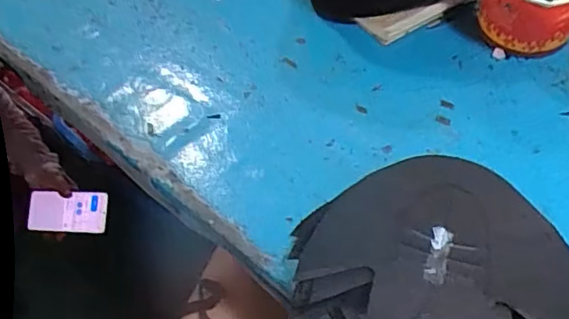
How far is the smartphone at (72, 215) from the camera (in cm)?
99.5
